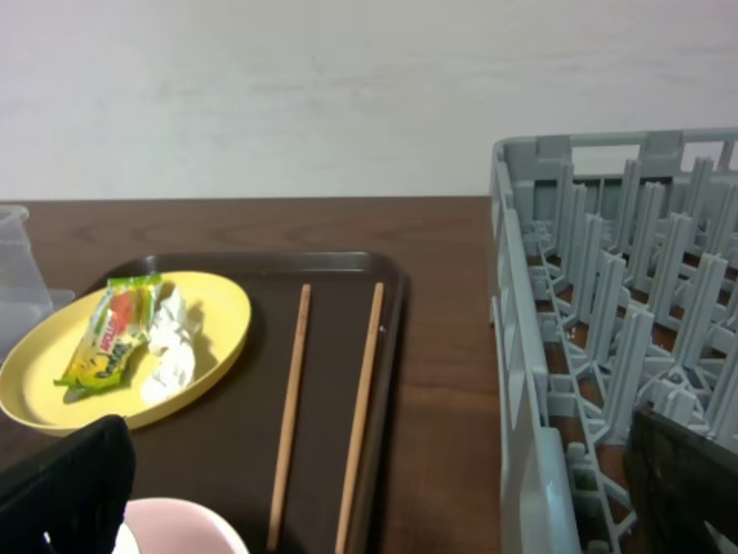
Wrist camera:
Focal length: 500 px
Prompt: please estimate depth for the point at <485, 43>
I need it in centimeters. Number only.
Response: 50.8

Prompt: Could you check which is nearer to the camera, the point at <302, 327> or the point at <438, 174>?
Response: point at <302, 327>

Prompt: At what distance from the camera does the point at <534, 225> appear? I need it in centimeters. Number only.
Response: 47.3

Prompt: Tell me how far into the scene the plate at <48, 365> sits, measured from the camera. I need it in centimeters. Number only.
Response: 38.4

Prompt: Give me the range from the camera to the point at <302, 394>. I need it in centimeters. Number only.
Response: 33.8

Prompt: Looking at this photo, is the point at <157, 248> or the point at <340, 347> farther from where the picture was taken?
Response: point at <157, 248>

